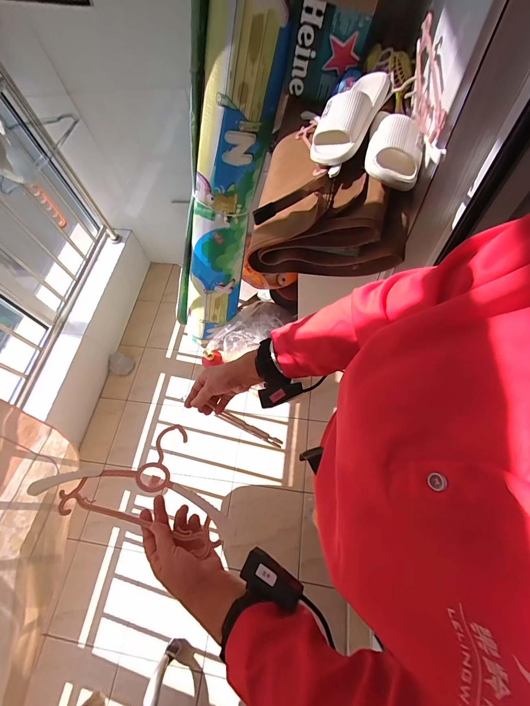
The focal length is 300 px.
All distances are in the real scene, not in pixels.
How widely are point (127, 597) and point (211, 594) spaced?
1.157 m

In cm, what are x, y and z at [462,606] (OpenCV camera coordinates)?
(11.1, 14.2, 16.6)

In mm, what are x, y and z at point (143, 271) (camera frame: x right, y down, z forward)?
(-733, -496, 1790)

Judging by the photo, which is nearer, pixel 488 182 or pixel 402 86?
pixel 488 182

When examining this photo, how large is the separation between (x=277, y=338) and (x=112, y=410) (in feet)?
4.253

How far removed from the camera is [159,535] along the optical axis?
0.404 meters

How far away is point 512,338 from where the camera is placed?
192 mm

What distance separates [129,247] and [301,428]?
1348 millimetres

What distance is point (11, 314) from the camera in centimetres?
126.6

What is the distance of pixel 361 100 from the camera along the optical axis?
56.4cm

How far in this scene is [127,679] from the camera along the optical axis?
1065mm

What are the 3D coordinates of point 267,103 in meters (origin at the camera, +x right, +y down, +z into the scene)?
(0.006, -0.664, 0.787)

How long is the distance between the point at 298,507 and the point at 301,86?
4.540 ft

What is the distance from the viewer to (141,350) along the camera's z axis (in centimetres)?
154.8

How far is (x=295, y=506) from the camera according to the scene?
1.209 metres

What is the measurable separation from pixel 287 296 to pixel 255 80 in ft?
2.502

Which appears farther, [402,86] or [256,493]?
[256,493]

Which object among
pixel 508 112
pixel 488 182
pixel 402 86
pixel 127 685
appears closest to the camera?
pixel 508 112

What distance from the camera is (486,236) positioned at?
0.838 feet

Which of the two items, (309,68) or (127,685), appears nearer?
(309,68)

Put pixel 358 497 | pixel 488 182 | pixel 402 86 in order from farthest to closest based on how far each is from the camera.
1. pixel 402 86
2. pixel 488 182
3. pixel 358 497

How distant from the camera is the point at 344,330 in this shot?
0.365m

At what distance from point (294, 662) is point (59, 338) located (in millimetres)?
1445
